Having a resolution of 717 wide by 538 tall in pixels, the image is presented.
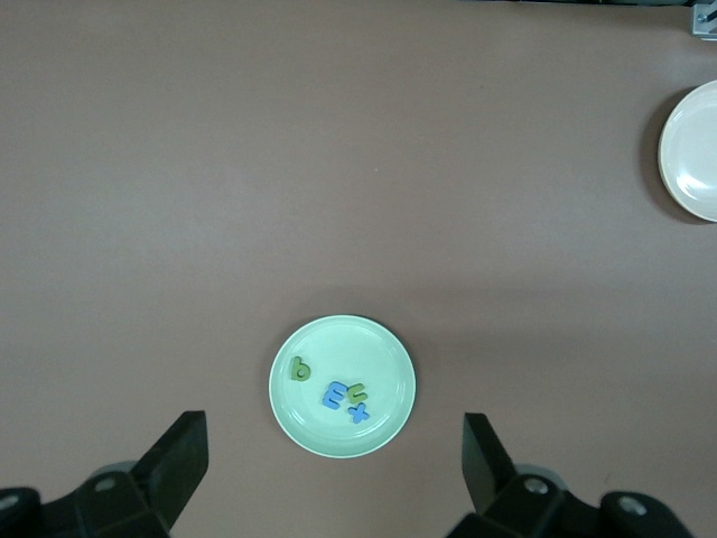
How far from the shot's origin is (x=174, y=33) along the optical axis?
58.3 centimetres

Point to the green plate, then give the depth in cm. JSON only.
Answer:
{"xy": [381, 343], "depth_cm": 61.3}

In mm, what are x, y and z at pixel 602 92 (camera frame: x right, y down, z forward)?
(344, -260, 616)

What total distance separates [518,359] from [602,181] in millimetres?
285

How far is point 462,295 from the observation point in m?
0.621

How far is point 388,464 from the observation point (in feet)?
2.062

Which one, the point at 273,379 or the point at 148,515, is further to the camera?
the point at 273,379

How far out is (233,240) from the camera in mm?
602

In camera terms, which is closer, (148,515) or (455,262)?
(148,515)

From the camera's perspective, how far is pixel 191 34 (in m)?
0.585

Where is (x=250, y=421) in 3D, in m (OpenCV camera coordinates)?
(-0.159, 0.211, 0.616)

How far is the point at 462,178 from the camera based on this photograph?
61.2 centimetres

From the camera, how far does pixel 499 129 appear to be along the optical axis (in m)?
0.612

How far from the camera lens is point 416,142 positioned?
60.7 centimetres

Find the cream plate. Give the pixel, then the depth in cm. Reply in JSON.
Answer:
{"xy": [695, 151], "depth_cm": 61.7}

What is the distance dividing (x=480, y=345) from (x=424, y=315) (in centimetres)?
9.3

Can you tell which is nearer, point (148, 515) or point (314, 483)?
point (148, 515)

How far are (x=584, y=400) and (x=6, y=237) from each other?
849 mm

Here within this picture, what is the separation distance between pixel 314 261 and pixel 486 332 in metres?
0.267
